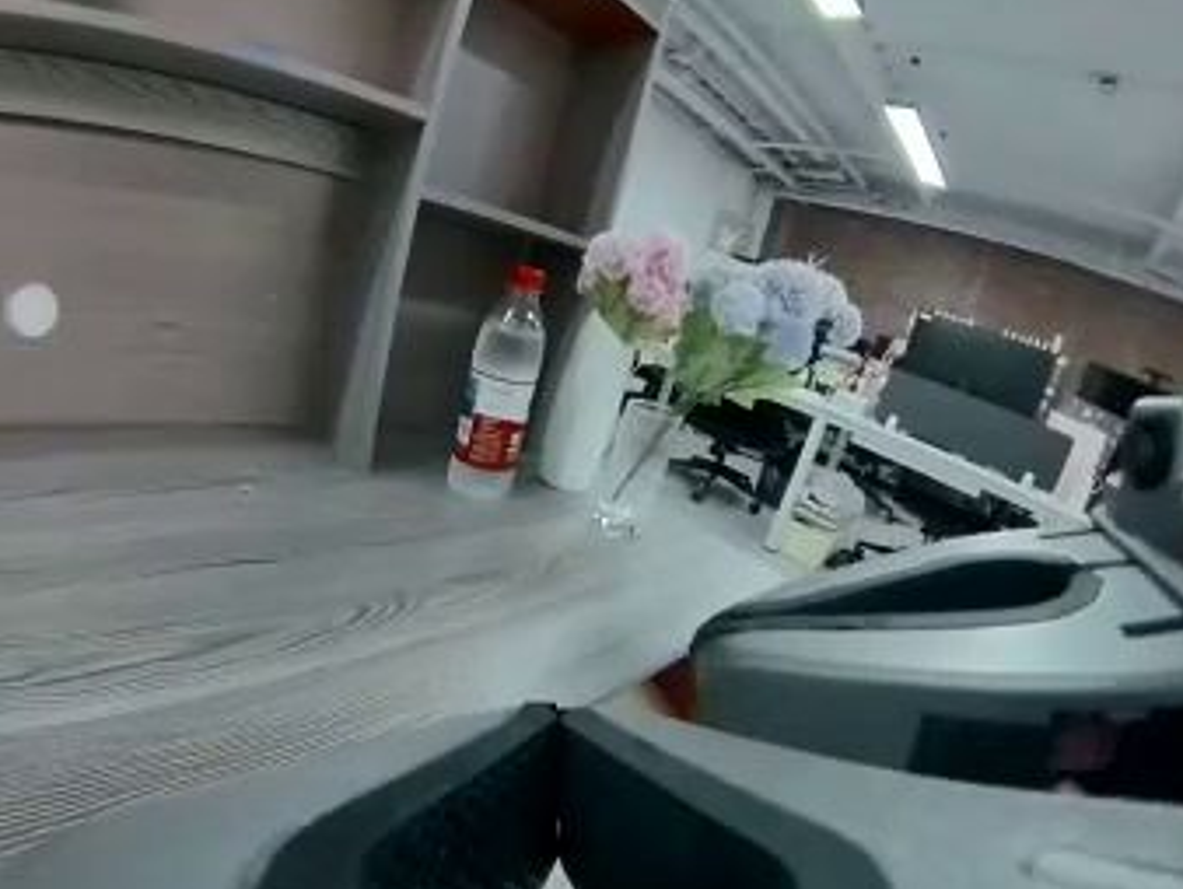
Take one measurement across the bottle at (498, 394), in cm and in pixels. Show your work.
True size ≈ 21.9 cm
Opposite edges: (478, 494), (525, 267)
Size in pixels = sqrt((525 - 478)^2 + (494 - 267)^2) = 232 px
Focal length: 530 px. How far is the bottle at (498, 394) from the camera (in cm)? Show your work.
Distance from the camera = focal length * true size / size in pixels = 530 * 21.9 / 232 = 50.0 cm
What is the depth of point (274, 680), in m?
0.244
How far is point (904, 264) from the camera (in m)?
4.421
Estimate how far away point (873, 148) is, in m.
3.766
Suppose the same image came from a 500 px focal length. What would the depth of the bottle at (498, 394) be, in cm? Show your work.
Distance from the camera = focal length * true size / size in pixels = 500 * 21.9 / 232 = 47.2 cm
